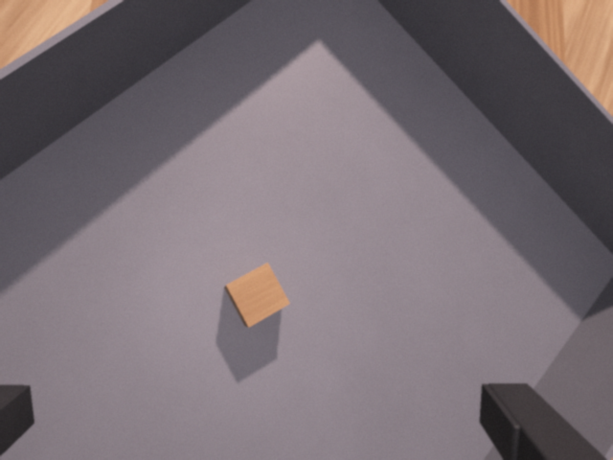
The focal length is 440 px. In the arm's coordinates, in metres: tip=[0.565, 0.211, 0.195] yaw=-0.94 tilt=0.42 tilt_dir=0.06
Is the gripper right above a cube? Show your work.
Cube: pixel (257, 295)
Going straight down, the gripper lands at: (230, 357)
Gap right in the picture ≈ 0.011 m
Gap up in the picture ≈ 0.028 m
Picture right, in the arm's axes = (cos(yaw), sin(yaw)) = (cos(-0.94), sin(-0.94)) = (0.590, -0.808)
Picture up, in the arm's axes = (-sin(yaw), cos(yaw)) = (0.808, 0.590)
Move = gap right × picture right + gap up × picture up = 0.011 × (0.590, -0.808) + 0.028 × (0.808, 0.590) = (0.029, 0.008) m
Target = tip + move = (0.565, 0.211) + (0.029, 0.008) = (0.594, 0.219) m
Length of the move = √(0.029² + 0.008²) = 0.030 m
Lined up (within 0.02 m)? 0.030 ≥ 0.02, so no
